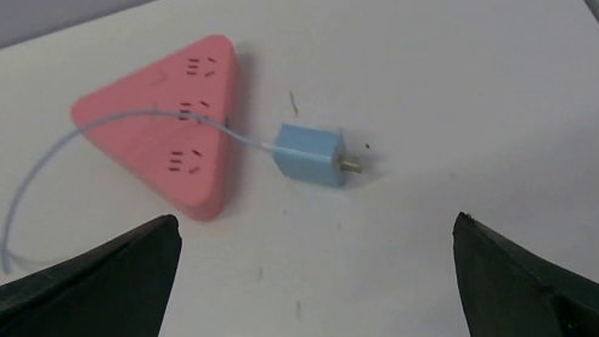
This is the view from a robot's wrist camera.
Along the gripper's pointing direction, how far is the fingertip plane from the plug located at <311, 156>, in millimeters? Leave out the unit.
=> 125
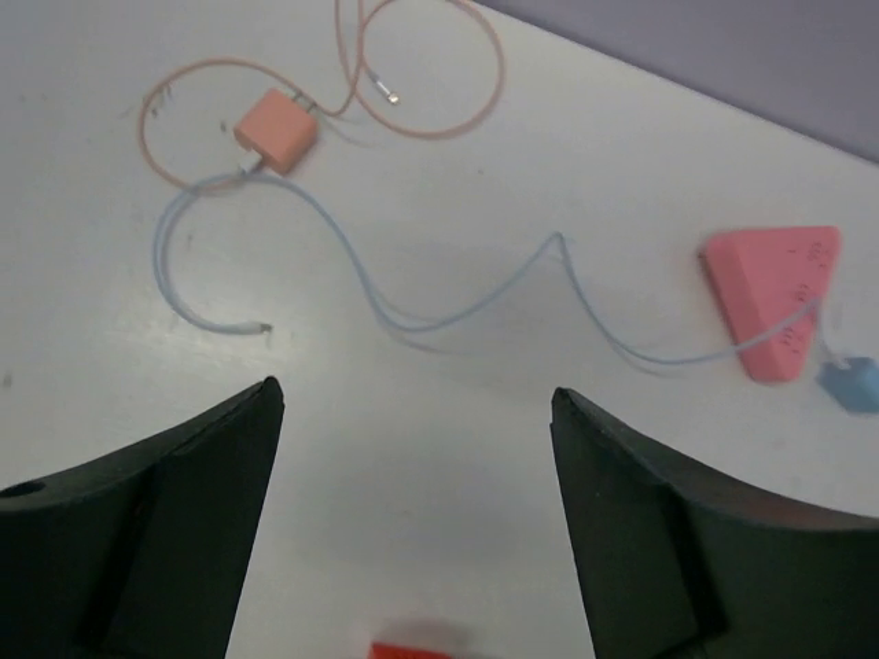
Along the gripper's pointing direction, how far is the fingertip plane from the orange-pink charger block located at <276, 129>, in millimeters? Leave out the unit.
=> 260
